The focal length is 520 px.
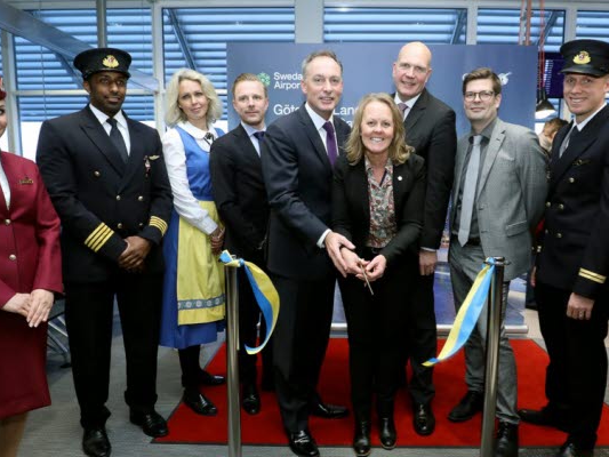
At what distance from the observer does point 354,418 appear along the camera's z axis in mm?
2594

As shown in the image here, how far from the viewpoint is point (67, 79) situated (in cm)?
703

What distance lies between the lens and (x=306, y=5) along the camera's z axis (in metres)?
6.34

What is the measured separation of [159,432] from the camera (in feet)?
8.87

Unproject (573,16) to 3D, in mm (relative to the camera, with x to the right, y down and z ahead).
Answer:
(3612, -2852, 6807)

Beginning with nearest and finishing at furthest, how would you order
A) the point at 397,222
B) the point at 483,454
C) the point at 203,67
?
the point at 483,454, the point at 397,222, the point at 203,67

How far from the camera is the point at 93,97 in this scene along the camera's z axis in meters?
2.51

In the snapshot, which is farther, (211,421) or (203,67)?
(203,67)

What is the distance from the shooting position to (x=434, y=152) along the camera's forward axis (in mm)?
2429

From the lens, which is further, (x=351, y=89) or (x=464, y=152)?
(x=351, y=89)

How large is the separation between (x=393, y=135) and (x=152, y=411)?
6.09 ft

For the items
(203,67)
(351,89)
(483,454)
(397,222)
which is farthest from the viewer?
(203,67)

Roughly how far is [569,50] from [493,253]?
926 mm

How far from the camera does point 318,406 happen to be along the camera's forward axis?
9.35ft

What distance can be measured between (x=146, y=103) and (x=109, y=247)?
5.55 meters

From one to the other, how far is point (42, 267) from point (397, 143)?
149 centimetres

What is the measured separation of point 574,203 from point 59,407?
117 inches

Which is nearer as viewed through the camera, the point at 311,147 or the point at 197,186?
the point at 311,147

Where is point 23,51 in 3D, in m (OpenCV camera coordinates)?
(-3.32, -2.09, 6.50)

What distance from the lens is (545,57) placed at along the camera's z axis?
17.9 feet

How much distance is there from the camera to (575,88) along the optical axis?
2123 millimetres

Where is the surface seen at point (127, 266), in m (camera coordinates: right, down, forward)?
(-0.80, 0.17, 2.46)

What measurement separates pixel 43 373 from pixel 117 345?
2.32 m
